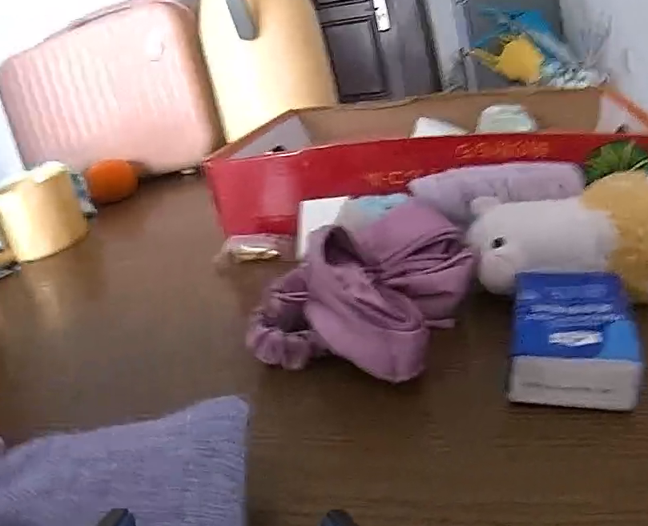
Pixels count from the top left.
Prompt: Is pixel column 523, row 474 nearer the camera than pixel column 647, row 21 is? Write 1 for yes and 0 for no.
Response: 1

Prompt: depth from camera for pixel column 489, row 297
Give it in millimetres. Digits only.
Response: 312

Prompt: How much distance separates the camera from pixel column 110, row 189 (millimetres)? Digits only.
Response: 697

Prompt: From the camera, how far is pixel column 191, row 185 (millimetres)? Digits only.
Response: 689

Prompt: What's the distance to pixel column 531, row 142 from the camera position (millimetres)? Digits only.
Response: 361

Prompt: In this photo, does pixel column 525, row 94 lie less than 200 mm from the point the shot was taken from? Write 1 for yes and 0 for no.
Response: 0

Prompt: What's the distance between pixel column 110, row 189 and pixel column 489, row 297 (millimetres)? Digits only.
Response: 529

